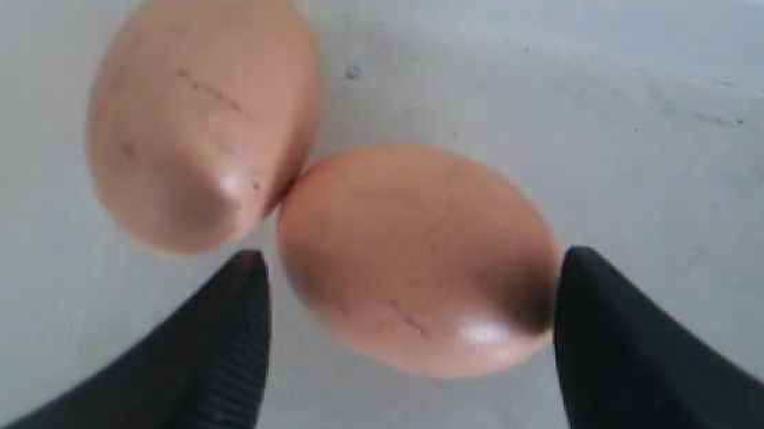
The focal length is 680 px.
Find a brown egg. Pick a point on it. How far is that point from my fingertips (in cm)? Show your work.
Where the fingertips would meet: at (415, 297), depth: about 12.0 cm
Brown egg: at (418, 255), depth: about 11.6 cm
Ahead = object depth - fingertip depth = 11.6 - 12.0 = -0.4 cm
Right of the fingertips: about 0.1 cm
Down from the fingertips: about -0.8 cm
Distance = sqrt(ahead^2 + right^2 + down^2) = sqrt((-0.4)^2 + 0.1^2 + (-0.8)^2) = 0.9 cm
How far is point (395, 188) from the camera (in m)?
0.12
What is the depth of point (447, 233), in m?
0.12
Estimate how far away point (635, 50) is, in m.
0.17
